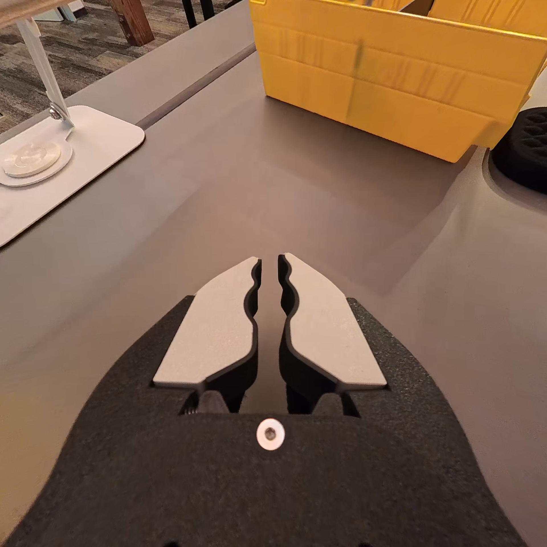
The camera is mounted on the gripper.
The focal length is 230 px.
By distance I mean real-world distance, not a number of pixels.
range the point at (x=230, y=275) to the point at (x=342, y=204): 16.8 centimetres
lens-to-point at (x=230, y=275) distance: 10.8 centimetres
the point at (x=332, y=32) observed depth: 22.2 centimetres
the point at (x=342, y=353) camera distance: 7.2 centimetres
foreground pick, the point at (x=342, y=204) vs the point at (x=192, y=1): the point at (x=342, y=204)
